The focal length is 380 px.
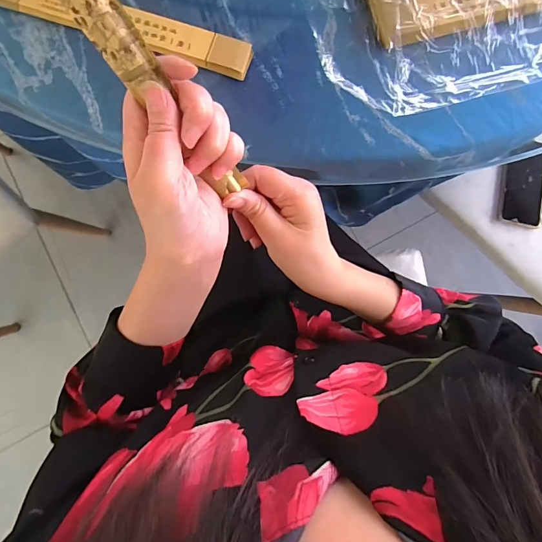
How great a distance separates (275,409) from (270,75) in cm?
29.6

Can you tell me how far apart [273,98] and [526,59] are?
255 millimetres

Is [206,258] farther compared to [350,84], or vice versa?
[350,84]

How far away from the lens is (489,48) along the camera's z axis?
1.087ft

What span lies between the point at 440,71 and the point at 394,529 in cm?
36.4

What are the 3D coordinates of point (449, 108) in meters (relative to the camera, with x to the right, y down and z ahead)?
(0.177, -0.162, 0.341)

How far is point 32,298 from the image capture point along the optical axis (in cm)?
108.9

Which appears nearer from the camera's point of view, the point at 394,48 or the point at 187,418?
the point at 187,418

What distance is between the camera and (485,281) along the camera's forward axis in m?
1.012

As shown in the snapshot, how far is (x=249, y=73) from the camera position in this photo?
346 millimetres

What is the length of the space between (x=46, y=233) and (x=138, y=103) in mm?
959

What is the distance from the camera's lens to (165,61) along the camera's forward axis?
0.216m

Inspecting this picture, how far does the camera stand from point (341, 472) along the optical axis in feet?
0.683

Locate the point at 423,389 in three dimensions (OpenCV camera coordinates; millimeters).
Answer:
(95, 70, 240)

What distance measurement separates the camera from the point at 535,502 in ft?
0.519

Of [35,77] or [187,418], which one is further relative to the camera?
[35,77]

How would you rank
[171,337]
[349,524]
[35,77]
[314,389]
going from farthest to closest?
[35,77], [171,337], [314,389], [349,524]

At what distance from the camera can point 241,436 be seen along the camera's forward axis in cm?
25.2

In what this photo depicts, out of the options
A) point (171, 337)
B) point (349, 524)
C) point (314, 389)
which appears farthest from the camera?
point (171, 337)

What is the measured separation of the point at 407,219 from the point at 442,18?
76.0 cm

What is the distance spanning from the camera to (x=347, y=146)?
0.351 metres

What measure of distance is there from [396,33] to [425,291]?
252 mm

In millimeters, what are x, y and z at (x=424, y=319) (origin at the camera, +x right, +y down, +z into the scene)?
(145, 42, 357)
